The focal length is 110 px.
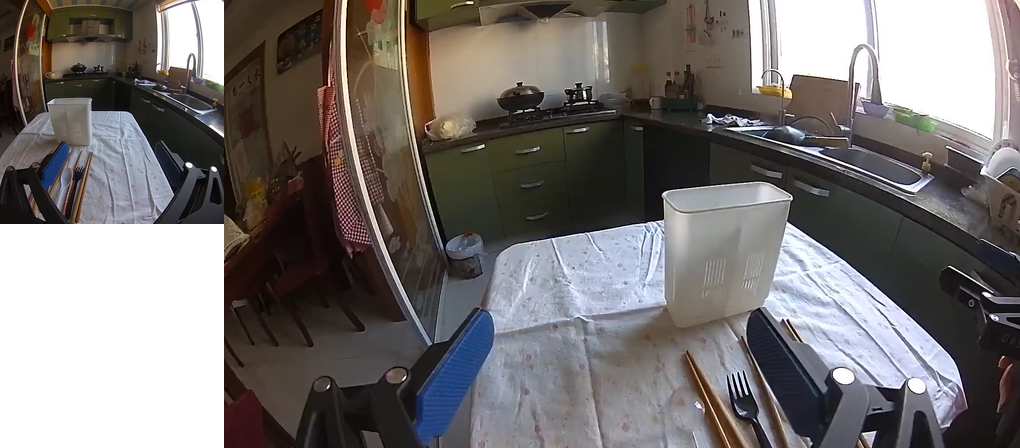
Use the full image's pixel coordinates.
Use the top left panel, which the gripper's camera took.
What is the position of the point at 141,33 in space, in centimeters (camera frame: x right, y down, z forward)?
(58.0, -150.9, 158.3)

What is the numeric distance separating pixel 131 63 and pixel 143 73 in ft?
1.456

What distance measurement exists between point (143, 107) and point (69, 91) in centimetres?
144.9

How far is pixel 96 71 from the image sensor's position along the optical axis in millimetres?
2069

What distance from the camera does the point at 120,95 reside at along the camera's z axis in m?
1.515

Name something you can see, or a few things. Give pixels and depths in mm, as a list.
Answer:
- holder (72,120): 312 mm
- white spoon (67,179): 224 mm
- fork (77,181): 222 mm

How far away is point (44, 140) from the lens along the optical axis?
354 mm

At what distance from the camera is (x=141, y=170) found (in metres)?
0.265

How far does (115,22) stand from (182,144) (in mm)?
2343

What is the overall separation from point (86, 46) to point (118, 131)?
2304mm

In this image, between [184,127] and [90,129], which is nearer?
[90,129]

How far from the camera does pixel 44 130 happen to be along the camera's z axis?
16.44 inches

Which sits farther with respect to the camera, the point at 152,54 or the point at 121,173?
the point at 152,54

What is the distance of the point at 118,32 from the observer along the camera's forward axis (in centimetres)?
173.3

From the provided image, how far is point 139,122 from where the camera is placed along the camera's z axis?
104.0 cm

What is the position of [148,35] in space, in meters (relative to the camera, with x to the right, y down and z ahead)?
(0.642, -1.354, 1.432)

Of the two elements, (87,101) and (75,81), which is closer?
(87,101)

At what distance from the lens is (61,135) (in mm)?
336
